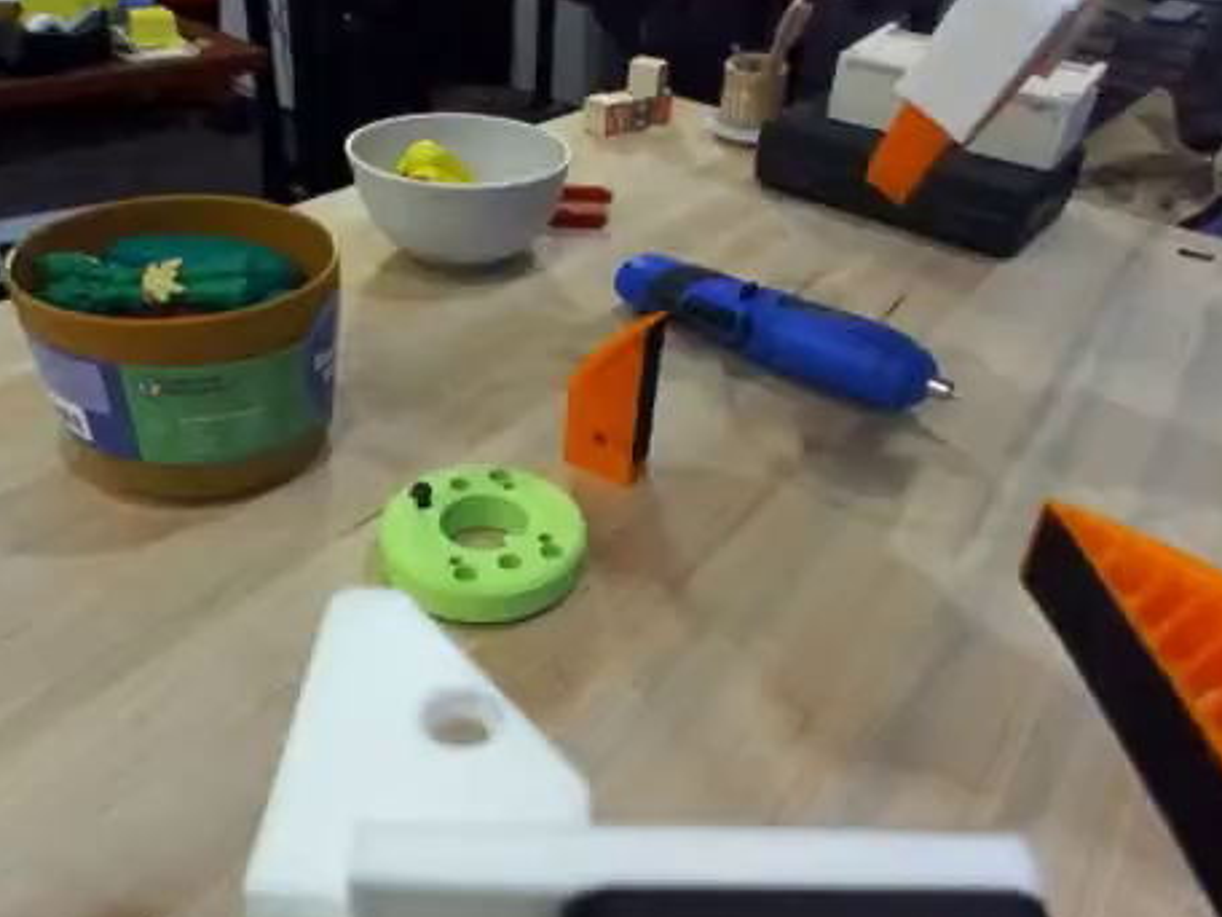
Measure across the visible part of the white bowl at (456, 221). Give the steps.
True size ≈ 13.1 cm
Edges: (357, 189), (561, 189)
Size in the image = 561 − 357 = 204 px
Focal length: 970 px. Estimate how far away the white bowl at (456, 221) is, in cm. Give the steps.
Distance from the camera = focal length × true size ÷ size in the image = 970 × 13.1 ÷ 204 = 62.3 cm
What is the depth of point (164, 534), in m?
0.43
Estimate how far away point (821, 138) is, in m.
0.79
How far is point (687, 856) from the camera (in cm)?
10.4
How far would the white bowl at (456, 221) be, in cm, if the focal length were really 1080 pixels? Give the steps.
Distance from the camera = focal length × true size ÷ size in the image = 1080 × 13.1 ÷ 204 = 69.4 cm
